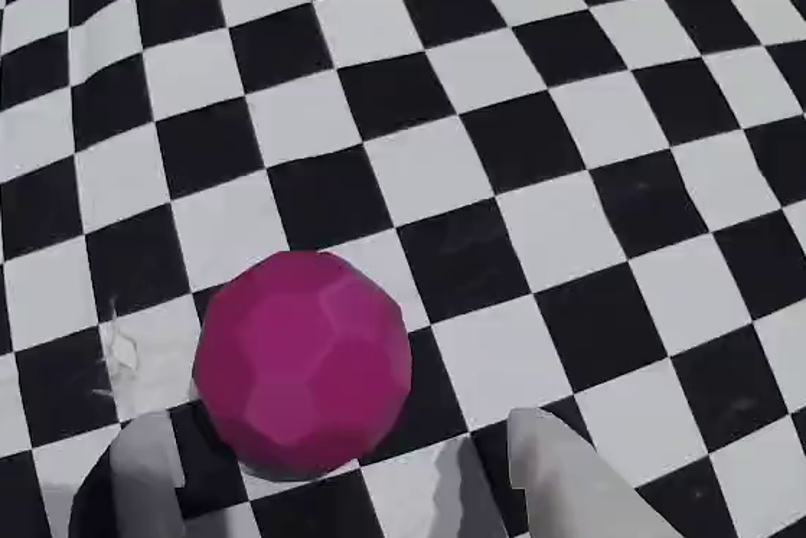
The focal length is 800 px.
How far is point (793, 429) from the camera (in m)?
0.138
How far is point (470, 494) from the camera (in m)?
0.131
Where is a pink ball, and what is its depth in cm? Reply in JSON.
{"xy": [302, 365], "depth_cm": 10.6}
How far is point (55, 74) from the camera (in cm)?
15.8
